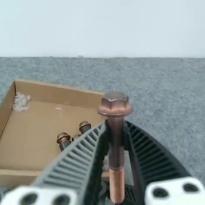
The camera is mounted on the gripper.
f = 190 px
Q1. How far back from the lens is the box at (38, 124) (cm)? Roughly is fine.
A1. 31 centimeters

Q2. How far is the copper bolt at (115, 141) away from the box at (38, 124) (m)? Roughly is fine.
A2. 0.24 meters

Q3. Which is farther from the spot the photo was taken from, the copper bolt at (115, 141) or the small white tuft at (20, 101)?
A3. the small white tuft

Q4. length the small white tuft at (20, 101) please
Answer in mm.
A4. 29 millimeters

